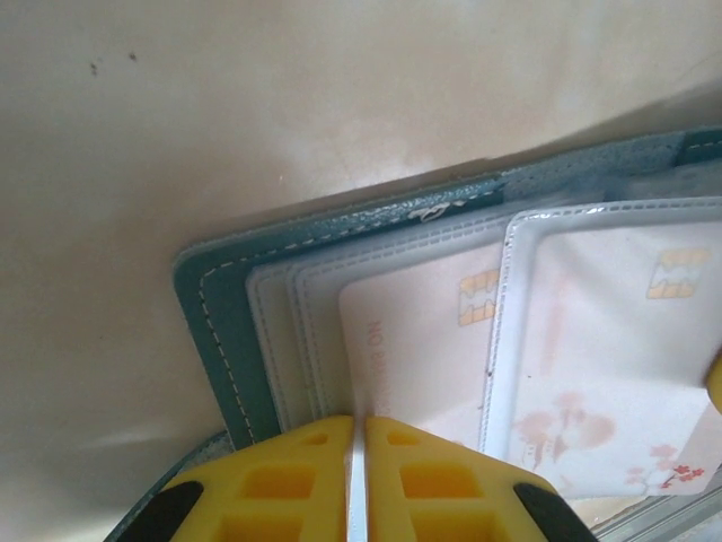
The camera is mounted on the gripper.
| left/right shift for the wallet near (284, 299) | 1.2 cm left |
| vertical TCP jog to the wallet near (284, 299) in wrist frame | 3.7 cm up |
